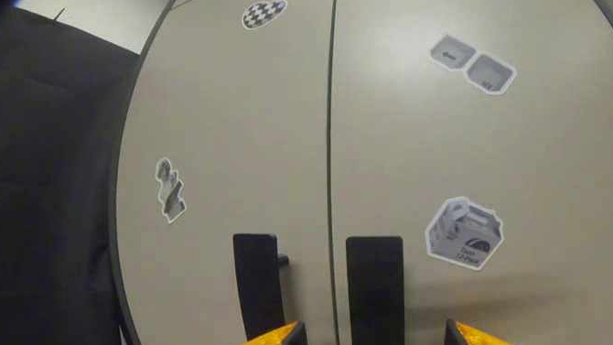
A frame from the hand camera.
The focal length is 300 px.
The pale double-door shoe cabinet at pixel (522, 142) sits 0.144 meters from the camera.
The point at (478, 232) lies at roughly 0.147 meters from the camera.
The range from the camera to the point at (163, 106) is 0.275 meters.
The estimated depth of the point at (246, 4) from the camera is 0.269 meters.
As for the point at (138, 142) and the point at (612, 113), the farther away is the point at (138, 142).
